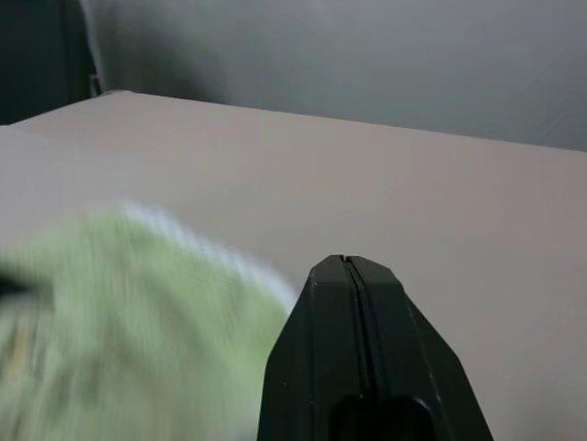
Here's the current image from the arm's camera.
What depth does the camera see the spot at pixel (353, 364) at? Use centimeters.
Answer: 6.1
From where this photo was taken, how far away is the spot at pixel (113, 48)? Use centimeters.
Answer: 85.1
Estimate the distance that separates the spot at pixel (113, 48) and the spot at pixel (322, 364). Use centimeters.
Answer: 95.4
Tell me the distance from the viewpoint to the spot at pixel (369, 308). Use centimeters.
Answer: 7.0
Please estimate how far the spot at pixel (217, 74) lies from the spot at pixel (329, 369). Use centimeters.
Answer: 84.0
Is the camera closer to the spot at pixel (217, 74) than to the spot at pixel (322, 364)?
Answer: No.
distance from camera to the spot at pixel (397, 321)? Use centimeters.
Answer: 6.7
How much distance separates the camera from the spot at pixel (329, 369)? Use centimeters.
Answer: 6.0
